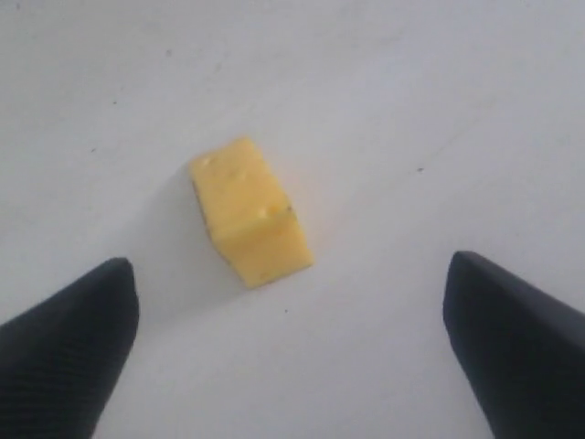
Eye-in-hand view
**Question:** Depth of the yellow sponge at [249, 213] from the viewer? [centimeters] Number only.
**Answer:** 17.6

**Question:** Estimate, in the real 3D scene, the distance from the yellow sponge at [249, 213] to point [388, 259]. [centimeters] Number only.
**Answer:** 7.4

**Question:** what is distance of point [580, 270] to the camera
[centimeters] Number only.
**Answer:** 20.0

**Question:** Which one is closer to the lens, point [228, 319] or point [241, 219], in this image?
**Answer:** point [241, 219]

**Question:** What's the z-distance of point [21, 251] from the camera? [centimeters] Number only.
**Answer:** 22.7

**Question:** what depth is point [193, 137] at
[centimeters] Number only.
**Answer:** 23.5

